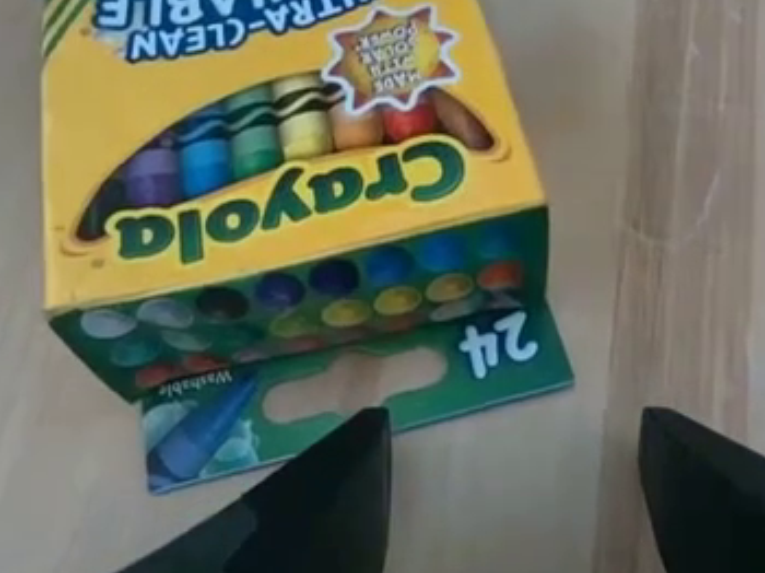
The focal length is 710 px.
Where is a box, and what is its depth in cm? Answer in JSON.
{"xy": [298, 204], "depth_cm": 10.1}
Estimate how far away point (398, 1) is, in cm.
11.5
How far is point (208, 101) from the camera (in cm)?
11.0
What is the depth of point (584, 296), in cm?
12.2
